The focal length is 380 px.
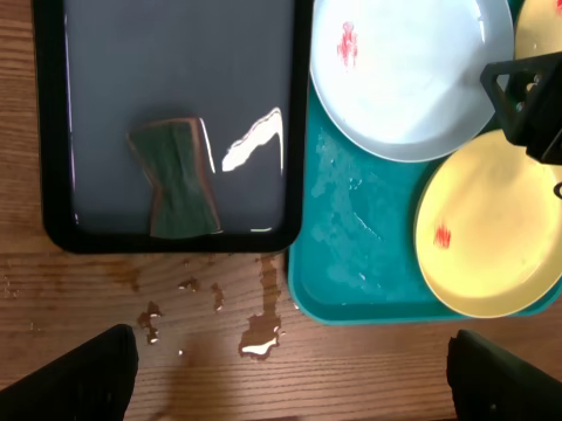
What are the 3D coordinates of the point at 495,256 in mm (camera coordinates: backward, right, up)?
(-374, 217, -47)

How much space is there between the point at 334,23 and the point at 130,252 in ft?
0.805

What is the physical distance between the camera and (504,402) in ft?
0.234

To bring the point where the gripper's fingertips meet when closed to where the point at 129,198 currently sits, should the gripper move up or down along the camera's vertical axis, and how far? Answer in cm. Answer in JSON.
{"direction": "up", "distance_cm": 4.4}

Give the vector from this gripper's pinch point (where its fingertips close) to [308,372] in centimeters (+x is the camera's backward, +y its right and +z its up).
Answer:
(-27.2, 2.4, -12.4)

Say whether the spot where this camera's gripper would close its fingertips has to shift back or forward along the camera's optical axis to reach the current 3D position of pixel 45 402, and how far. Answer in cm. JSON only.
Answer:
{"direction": "back", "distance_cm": 3.3}

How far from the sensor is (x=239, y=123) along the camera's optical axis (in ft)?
1.029

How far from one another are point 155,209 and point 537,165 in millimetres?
360

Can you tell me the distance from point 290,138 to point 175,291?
165mm

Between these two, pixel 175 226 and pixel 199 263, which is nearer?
pixel 175 226

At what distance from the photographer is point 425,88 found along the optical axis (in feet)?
1.095

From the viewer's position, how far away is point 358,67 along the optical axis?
0.321 metres

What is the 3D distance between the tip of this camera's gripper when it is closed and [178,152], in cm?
22.4

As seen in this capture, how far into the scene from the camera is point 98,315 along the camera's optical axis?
1.065 ft

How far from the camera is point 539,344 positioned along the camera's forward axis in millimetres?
411

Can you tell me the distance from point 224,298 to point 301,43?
225 millimetres

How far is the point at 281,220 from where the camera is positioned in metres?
0.330

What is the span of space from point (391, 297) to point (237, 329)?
15.1cm

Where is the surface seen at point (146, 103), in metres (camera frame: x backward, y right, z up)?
(-0.299, -0.104, 0.083)

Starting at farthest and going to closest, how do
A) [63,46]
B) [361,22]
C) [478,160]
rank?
[478,160]
[361,22]
[63,46]

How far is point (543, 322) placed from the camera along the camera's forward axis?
40.7cm

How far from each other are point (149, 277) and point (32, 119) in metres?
0.151

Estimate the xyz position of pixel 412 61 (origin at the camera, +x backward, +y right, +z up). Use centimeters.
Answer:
(-32.8, 11.5, 13.1)

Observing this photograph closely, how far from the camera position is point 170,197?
294 mm

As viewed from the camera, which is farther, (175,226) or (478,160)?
(478,160)

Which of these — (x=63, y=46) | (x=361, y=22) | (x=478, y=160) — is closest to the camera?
(x=63, y=46)

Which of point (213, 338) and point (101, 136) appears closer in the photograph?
point (101, 136)
